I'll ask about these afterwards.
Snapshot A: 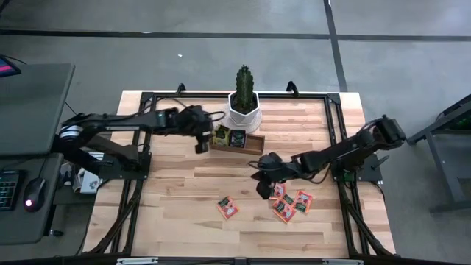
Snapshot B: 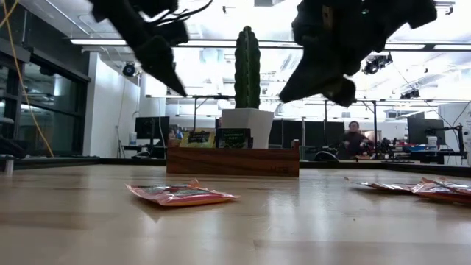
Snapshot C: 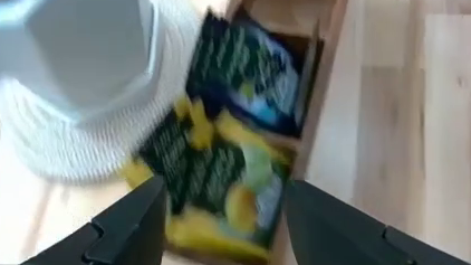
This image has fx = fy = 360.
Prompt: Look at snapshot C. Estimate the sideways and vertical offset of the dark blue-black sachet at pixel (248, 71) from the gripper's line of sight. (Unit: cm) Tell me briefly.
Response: Translate 2.0 cm to the right and 1.5 cm up.

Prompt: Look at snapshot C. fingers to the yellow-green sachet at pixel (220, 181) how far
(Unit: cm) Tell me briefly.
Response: My estimate: 8.8 cm.

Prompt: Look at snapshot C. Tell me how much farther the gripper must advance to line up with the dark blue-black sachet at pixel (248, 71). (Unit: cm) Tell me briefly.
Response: 13.2 cm from the fingertips.

